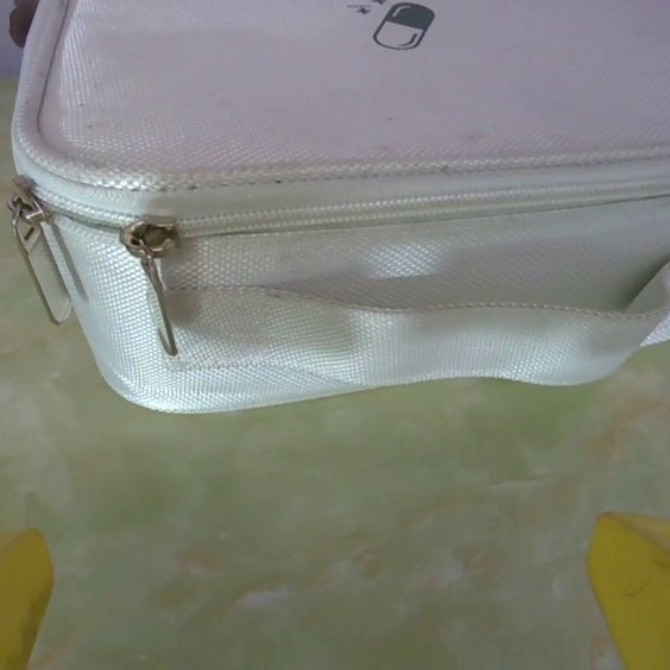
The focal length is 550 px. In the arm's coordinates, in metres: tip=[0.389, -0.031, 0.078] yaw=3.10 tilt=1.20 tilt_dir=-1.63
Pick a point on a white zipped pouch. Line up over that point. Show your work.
White zipped pouch: at (387, 208)
Where the gripper would land: (310, 651)
Gap right in the image ≈ 0.018 m
Gap up in the image ≈ 0.074 m
Image right, in the arm's axes = (cos(yaw), sin(yaw)) = (cos(3.10), sin(3.10)) = (-0.999, 0.042)
Image up, in the arm's axes = (-sin(yaw), cos(yaw)) = (-0.042, -0.999)
Move = gap right × image right + gap up × image up = 0.018 × (-0.999, 0.042) + 0.074 × (-0.042, -0.999) = (-0.021, -0.073) m
New position = tip + move = (0.389, -0.031) + (-0.021, -0.073) = (0.368, -0.104) m
Distance to move = √((-0.021)² + (-0.073)²) = 0.076 m
Lined up already (within 0.02 m)? 0.076 ≥ 0.02, so no
